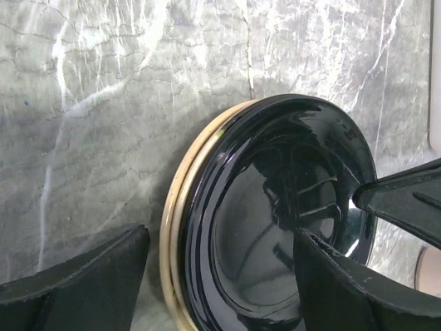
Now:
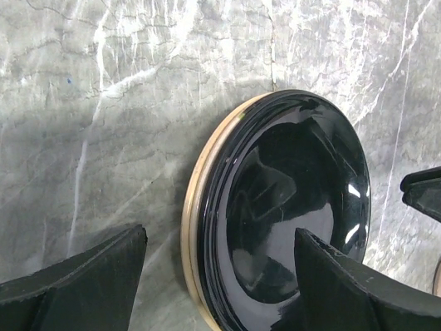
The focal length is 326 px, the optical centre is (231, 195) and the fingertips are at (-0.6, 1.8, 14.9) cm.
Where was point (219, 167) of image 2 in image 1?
[202, 182]
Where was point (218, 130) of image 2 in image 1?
[197, 143]
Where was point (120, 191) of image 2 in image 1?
[90, 217]
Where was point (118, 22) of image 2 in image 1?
[79, 34]
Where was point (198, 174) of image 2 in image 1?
[178, 189]
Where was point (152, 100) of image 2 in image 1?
[121, 116]
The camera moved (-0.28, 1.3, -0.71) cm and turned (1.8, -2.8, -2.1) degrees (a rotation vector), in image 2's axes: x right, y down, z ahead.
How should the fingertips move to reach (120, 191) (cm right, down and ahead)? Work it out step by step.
Match in image 1: (90, 217)
Lens distortion: small
With the camera's turn undone = (90, 217) rotated by (-1.8, 2.8, 2.1) degrees = (107, 222)
Parallax in y = 222 − 191 = 31 px
Pixels from centre = 222 − 195 = 27 px
Depth = (focal length × move down − pixels from centre × move ahead) / parallax = (326 × 1.3 − 27 × (-0.71)) / 31 = (423.8 − (-19.17)) / 31 = 442.97 / 31 = 14.3 cm
Right of the camera = (x − centre x) × depth / focal length = (120 − 231) × 14.3 / 326 = -4.9 cm
Down from the camera = (y − centre y) × depth / focal length = (191 − 195) × 14.3 / 326 = -0.2 cm
Offset = (right, down, depth) − fingertips = (-4.9, -0.2, 14.3) − (-0.6, 1.8, 14.9) = (-4.3, -2.0, -0.6) cm
If I closed now, would that point be between the fingertips? maybe
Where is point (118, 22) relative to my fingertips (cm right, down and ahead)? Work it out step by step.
Match in image 1: (79, 34)
Lens distortion: small
With the camera's turn undone = (79, 34) rotated by (-1.8, 2.8, 2.1) degrees = (106, 45)
Parallax in y = 45 − 22 = 23 px
Pixels from centre = 45 − 195 = -150 px
Depth = (focal length × move down − pixels from centre × move ahead) / parallax = (326 × 1.3 − (-150) × (-0.71)) / 23 = (423.8 − 106.5) / 23 = 317.3 / 23 = 13.8 cm
Right of the camera = (x − centre x) × depth / focal length = (118 − 231) × 13.8 / 326 = -4.8 cm
Down from the camera = (y − centre y) × depth / focal length = (22 − 195) × 13.8 / 326 = -7.3 cm
Offset = (right, down, depth) − fingertips = (-4.8, -7.3, 13.8) − (-0.6, 1.8, 14.9) = (-4.2, -9.1, -1.1) cm
If I closed now, would that point be between the fingertips? no
